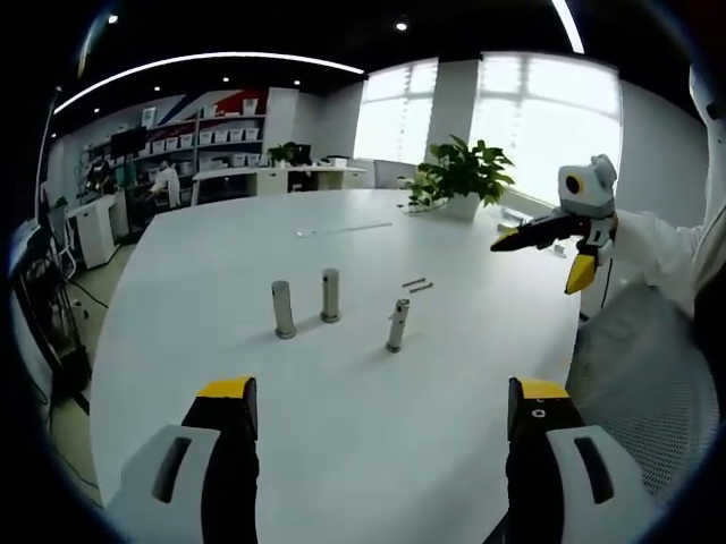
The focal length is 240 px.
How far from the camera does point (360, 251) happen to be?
1.651ft

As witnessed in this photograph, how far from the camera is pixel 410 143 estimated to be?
3069 mm

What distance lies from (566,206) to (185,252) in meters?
0.694

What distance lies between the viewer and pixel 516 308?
374mm

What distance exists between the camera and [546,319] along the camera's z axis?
1.159 ft

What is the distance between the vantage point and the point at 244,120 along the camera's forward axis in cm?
353.6

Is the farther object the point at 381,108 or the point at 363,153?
the point at 363,153

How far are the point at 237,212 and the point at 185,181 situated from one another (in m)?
4.397

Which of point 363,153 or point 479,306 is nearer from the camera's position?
point 479,306

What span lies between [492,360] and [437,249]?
1.177ft

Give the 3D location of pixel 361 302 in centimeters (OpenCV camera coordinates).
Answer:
(-2.4, 3.6, 34.0)

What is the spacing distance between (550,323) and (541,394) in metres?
0.352

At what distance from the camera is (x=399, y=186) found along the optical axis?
5.834 ft

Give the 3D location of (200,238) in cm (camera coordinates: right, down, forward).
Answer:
(-44.0, -9.5, 46.7)

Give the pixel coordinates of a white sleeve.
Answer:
[664, 243]

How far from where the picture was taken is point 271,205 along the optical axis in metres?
0.788

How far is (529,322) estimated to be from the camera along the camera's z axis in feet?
1.115

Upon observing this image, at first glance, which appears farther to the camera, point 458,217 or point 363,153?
point 363,153
